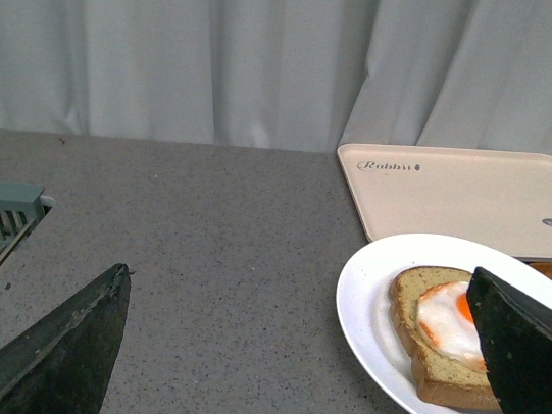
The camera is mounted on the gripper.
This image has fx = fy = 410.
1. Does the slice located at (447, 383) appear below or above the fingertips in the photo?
Below
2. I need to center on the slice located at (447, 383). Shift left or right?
Right
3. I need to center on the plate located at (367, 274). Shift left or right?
Right
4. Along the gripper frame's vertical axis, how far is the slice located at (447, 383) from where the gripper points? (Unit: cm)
Down: 18.6cm
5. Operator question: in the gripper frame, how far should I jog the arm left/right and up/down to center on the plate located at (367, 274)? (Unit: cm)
Right: 9.7cm and down: 19.0cm
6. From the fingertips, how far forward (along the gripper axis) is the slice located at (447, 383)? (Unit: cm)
10.4cm
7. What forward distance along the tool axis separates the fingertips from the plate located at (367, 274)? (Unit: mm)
228mm
